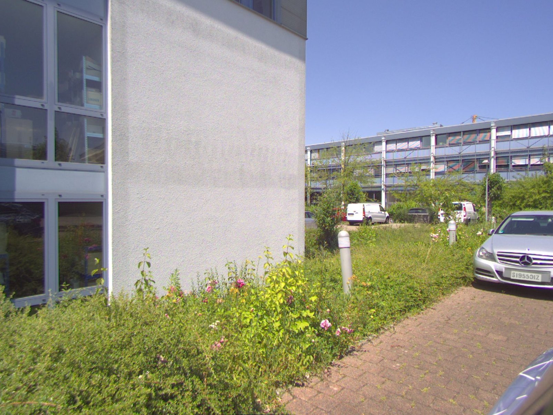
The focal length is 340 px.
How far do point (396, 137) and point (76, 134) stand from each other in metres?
43.5

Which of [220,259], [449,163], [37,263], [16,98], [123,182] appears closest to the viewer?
[16,98]

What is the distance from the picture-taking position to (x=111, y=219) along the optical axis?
6370 millimetres

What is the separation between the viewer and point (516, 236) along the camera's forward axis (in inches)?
265

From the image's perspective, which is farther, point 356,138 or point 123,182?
point 356,138

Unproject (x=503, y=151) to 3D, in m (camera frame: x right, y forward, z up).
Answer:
(23.71, 37.56, 5.69)

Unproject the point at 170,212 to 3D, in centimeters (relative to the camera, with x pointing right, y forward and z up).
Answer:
(-226, 720, -11)

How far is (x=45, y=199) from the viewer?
5.62 meters

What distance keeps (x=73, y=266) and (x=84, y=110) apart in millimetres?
3056

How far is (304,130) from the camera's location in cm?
1026

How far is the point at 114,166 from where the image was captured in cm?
633

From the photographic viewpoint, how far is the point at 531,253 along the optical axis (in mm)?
6001

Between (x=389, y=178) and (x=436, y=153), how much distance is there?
21.4 feet

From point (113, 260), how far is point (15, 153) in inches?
95.9

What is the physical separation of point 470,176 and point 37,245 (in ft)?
111

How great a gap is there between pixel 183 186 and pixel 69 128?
2408 mm

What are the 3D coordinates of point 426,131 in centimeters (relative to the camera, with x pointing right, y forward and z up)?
(1790, 4226, 877)

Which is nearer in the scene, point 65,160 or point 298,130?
point 65,160

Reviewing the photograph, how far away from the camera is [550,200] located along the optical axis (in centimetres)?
2682

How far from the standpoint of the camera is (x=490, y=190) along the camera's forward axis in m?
25.5

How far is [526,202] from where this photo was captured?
27.3 m

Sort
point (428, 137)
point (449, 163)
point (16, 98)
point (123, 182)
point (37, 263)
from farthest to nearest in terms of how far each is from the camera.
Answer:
1. point (428, 137)
2. point (449, 163)
3. point (37, 263)
4. point (123, 182)
5. point (16, 98)
